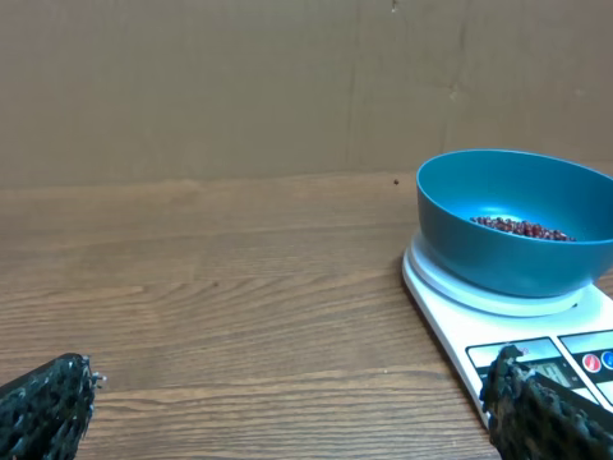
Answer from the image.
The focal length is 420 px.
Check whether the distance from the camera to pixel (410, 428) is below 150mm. No.
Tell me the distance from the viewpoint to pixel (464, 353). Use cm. About 29.9cm.
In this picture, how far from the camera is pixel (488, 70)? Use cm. About 59.0cm.
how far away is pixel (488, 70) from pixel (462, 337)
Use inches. About 17.2in.
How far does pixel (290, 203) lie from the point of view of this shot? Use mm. About 547mm.
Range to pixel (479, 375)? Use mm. About 284mm.
